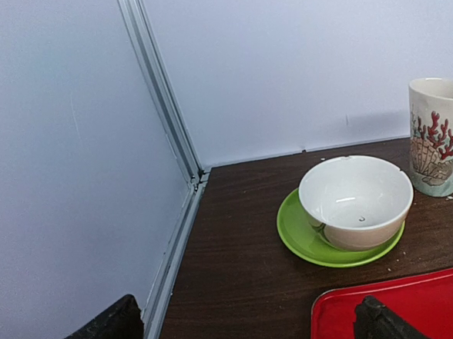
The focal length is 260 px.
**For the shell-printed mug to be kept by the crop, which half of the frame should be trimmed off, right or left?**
left

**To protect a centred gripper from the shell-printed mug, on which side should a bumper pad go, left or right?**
right

